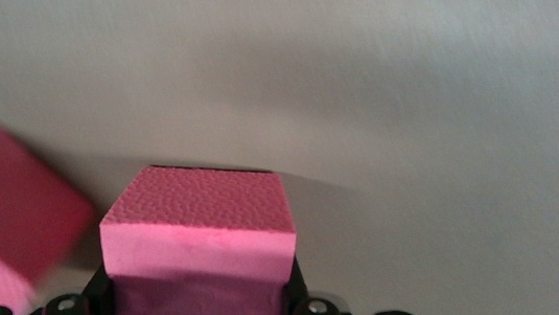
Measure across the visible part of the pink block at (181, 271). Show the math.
Physical size: about 5.9 cm
Edge pixels: (107, 271), (289, 271)
Size in the image = 289 - 107 = 182 px
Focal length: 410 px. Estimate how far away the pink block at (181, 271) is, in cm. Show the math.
Distance = focal length * physical size / size in the image = 410 * 5.9 / 182 = 13.3 cm
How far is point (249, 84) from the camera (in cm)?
17.2
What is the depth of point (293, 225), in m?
0.127
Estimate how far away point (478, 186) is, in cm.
18.3
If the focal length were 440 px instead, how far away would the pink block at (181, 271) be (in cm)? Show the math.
Distance = focal length * physical size / size in the image = 440 * 5.9 / 182 = 14.3 cm
